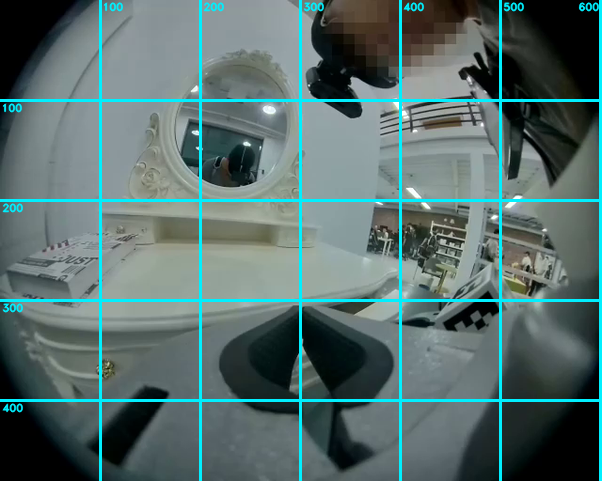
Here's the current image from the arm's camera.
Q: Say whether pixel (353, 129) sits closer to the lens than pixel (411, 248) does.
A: yes
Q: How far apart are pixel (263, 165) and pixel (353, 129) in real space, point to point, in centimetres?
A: 67.8 centimeters
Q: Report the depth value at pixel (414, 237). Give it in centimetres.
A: 465.5 centimeters
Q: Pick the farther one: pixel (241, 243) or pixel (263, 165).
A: pixel (263, 165)
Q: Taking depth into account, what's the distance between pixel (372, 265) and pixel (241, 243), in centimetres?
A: 44.7 centimeters
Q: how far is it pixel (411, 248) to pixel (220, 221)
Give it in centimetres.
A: 619.0 centimeters
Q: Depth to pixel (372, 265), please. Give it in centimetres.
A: 43.5 centimeters
